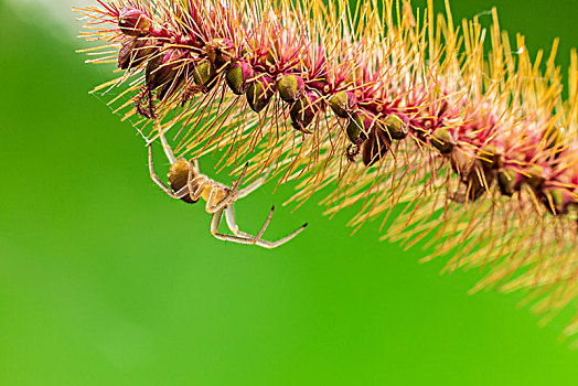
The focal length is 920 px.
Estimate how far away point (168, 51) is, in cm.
6.3
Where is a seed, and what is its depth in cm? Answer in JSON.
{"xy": [375, 146], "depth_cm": 6.7}
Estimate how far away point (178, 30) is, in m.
0.064
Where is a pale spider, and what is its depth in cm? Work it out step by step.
Position in the image: (213, 196)
Edge pixels: (149, 153), (284, 243)
Apparent size = sqrt((284 - 149)**2 + (243 - 153)**2) = 162 px
Physical size ~ 1.5 cm
Depth = focal length * physical size / apparent size = 920 * 1.5 / 162 = 8.5 cm
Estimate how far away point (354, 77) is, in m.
0.066
